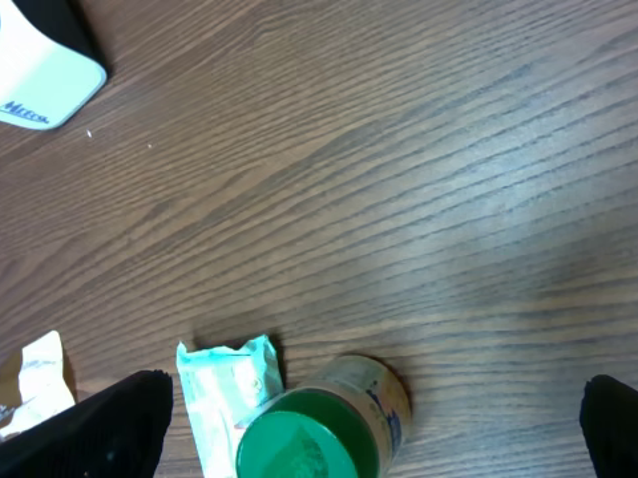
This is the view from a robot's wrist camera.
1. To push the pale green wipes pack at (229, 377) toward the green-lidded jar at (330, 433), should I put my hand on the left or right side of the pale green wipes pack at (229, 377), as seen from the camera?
Left
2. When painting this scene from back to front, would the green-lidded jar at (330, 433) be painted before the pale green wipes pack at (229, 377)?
No
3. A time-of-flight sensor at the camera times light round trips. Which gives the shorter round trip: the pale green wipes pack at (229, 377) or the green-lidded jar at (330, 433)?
The green-lidded jar
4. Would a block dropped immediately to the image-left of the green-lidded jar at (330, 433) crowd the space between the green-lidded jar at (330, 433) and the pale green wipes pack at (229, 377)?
Yes
